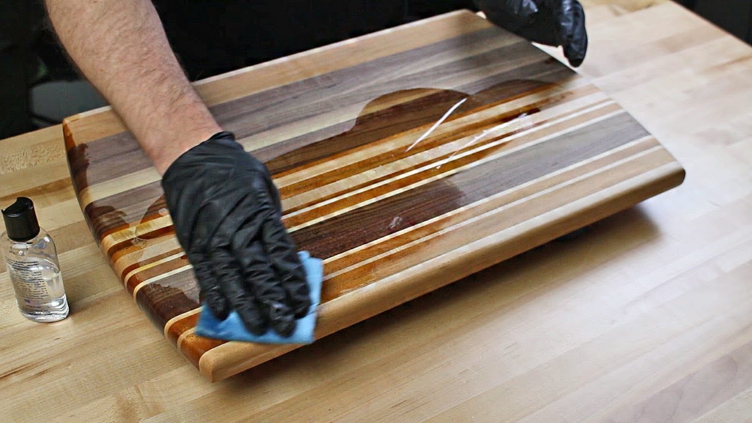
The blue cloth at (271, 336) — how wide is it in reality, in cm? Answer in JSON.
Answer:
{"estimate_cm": 10.5}
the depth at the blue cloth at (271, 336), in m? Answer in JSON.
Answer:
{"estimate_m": 1.006}
